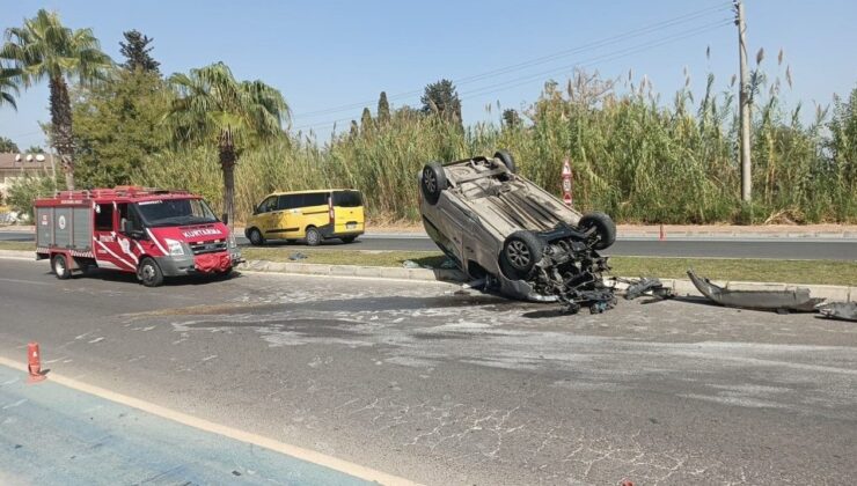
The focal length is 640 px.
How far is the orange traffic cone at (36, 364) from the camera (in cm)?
619.5
